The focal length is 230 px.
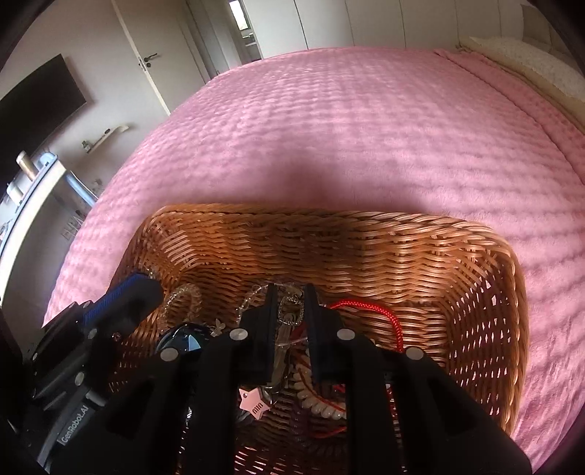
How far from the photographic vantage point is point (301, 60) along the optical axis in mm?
657

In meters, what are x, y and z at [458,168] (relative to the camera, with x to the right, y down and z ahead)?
(0.198, -0.082, 0.204)

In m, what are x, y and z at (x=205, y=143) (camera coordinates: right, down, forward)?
(-0.158, -0.174, 0.368)

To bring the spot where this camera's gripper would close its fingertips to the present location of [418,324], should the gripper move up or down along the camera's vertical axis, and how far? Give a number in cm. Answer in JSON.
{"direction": "down", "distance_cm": 2.3}

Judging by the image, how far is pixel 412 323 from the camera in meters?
0.13

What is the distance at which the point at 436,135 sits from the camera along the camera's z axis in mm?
245

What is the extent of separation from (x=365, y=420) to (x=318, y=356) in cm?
3.2

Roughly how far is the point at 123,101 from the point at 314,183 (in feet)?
6.55

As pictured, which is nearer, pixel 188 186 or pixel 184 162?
pixel 188 186

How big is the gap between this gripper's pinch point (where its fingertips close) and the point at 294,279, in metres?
0.04

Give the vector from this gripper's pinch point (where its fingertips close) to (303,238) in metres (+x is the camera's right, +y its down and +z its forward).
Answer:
(0.006, -0.036, 0.016)

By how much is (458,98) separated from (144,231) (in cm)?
58.3

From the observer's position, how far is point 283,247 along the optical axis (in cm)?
15.5

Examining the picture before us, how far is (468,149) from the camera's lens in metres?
0.22

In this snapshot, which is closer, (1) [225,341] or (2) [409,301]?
(1) [225,341]

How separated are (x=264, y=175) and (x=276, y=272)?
13.8 cm

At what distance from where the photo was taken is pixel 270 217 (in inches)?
5.70

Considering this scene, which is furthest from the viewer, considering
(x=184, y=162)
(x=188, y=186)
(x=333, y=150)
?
(x=184, y=162)

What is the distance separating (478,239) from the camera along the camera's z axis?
97 mm

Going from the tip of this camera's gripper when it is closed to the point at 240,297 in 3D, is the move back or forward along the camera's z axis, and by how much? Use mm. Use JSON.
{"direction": "forward", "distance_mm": 42}

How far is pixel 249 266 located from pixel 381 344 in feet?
0.38

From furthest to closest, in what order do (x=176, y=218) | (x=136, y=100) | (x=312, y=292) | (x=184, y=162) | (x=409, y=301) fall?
(x=136, y=100) → (x=184, y=162) → (x=176, y=218) → (x=409, y=301) → (x=312, y=292)

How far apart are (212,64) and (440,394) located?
3930mm

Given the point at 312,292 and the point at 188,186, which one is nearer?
the point at 312,292

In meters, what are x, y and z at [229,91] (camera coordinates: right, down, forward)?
(-0.192, -0.451, 0.572)

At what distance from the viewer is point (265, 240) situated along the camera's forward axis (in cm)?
15.7

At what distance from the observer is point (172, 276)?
0.19 metres
